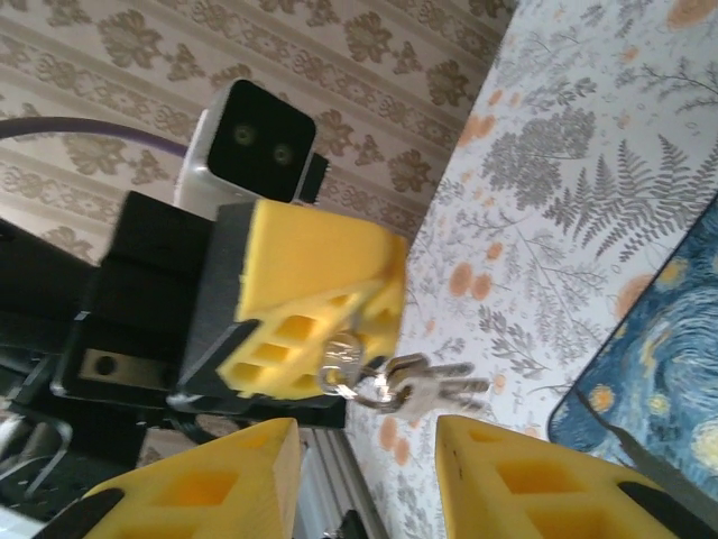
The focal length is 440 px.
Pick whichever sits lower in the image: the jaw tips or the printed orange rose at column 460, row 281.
the jaw tips
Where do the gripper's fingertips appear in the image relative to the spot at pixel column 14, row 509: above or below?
above
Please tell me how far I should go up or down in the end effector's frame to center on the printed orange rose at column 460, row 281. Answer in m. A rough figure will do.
0.15 metres down
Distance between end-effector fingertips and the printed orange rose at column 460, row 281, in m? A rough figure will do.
0.41 metres
